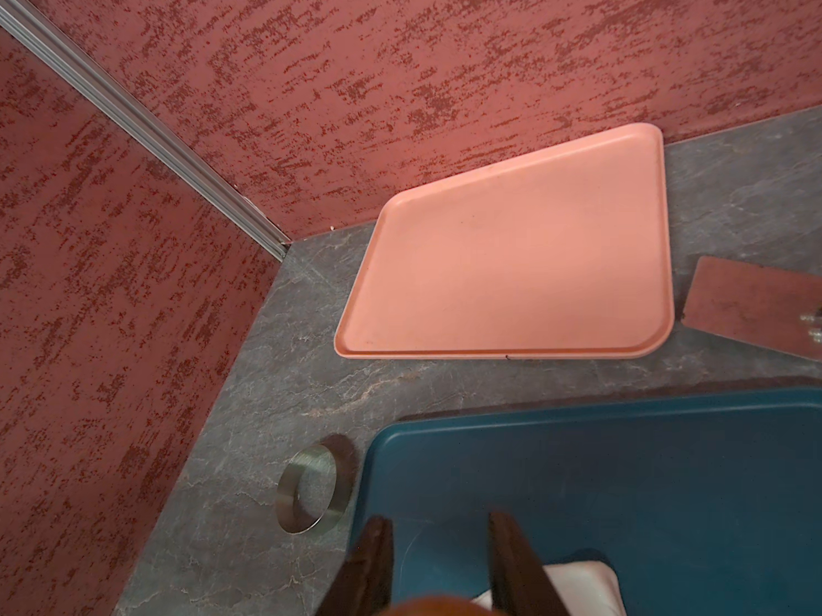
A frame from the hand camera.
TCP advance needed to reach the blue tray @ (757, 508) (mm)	94
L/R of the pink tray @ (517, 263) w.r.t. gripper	right
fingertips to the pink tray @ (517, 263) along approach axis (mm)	336
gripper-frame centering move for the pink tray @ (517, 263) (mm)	right 88, down 40
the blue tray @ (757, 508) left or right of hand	right
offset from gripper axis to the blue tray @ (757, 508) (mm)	right 195, down 107
